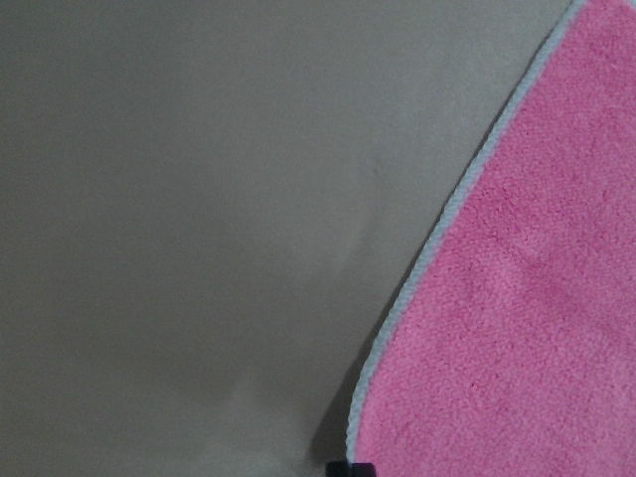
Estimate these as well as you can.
Query: Tell me the distance from the viewpoint to the spot at 112,238.
Result: ~155 mm
Query: distance camera the spot at 325,343
Result: ~171 mm
Query: Length of the straight line joining the spot at 265,39 and the spot at 404,209?
Result: ~82 mm
Query: Which one is deeper in the image, the spot at 233,427 or the spot at 501,33?
Result: the spot at 501,33
Query: The spot at 265,39 is how far from the camera?
Result: ~169 mm
Query: Quick one: depth of the spot at 404,209?
Result: ~180 mm
